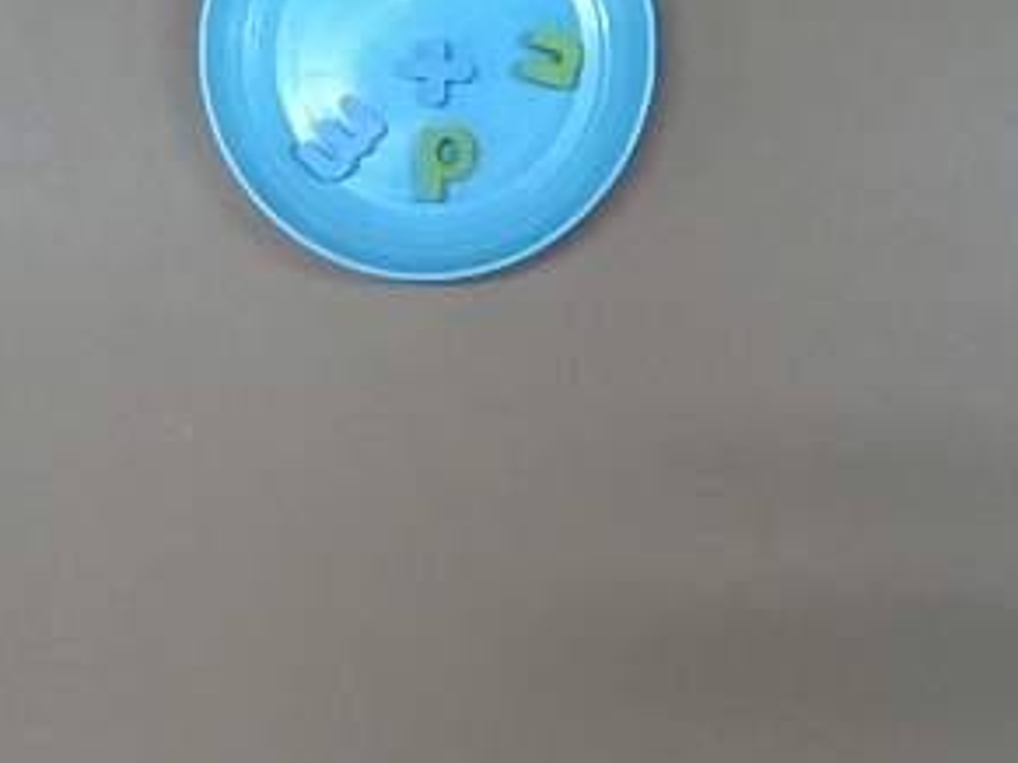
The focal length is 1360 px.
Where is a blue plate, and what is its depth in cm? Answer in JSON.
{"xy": [432, 1], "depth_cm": 60.7}
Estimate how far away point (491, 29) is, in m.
0.61
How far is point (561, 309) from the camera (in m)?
0.62
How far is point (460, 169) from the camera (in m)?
0.61
